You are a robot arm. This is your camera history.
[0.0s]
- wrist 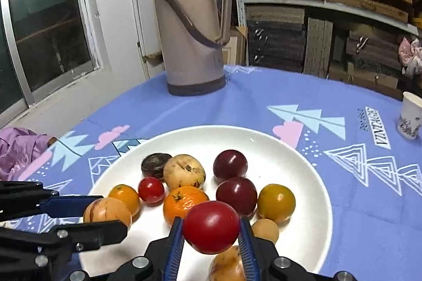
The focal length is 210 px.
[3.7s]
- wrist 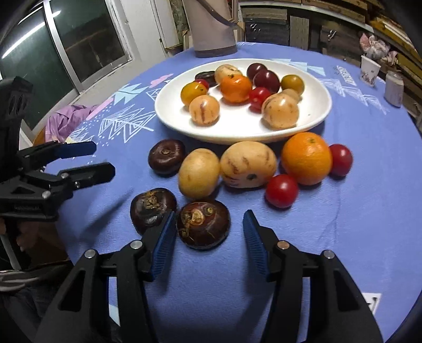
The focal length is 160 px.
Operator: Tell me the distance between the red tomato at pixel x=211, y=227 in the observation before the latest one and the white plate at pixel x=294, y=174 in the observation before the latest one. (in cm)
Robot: The distance of the red tomato at pixel x=211, y=227 in the observation before the latest one from the white plate at pixel x=294, y=174 in the observation before the latest one is about 15.7 cm.
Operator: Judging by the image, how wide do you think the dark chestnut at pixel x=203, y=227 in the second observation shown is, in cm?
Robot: The estimated width of the dark chestnut at pixel x=203, y=227 in the second observation shown is 3.9 cm.
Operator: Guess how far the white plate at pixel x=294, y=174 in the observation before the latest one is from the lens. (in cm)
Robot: The z-distance from the camera to the white plate at pixel x=294, y=174 in the observation before the latest one is 22.5 cm.
